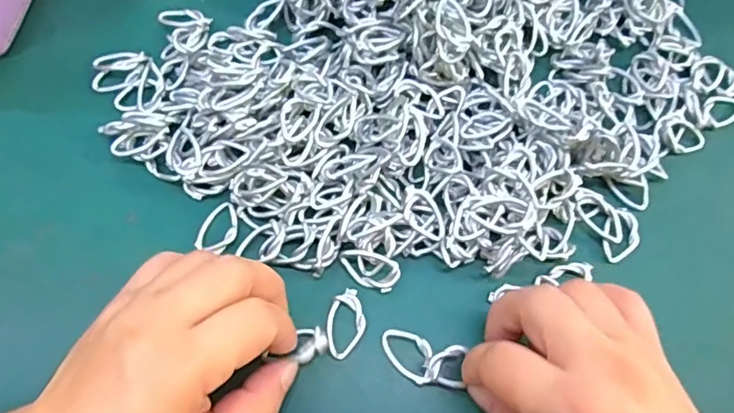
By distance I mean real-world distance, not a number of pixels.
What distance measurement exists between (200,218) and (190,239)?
0.013 meters

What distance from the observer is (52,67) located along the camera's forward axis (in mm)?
322

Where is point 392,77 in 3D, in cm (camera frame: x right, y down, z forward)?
(1.5, -7.5, 30.4)

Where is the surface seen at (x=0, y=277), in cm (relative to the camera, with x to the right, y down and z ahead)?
(-18.8, 3.7, 26.9)

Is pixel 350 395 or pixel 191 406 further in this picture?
pixel 350 395

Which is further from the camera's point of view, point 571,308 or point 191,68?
point 191,68

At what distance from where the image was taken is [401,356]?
259 mm

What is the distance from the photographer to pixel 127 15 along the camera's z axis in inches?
13.35

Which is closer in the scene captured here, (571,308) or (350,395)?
(571,308)

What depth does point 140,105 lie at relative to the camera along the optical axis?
308 millimetres

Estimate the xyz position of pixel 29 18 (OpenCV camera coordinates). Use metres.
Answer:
(-0.215, -0.120, 0.333)

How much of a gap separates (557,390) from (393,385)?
8.6 centimetres

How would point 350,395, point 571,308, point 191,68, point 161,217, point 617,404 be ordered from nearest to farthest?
point 617,404
point 571,308
point 350,395
point 161,217
point 191,68

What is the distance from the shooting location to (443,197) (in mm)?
280

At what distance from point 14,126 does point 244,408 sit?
0.217 metres

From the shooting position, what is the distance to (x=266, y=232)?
10.97 inches

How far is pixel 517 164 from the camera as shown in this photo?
0.906 ft

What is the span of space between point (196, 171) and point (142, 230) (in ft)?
0.144

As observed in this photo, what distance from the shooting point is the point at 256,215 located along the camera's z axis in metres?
0.282

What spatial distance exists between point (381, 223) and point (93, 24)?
0.749 feet

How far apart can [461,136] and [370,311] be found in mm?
109

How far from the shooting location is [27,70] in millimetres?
323

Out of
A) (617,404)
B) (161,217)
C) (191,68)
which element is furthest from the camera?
(191,68)
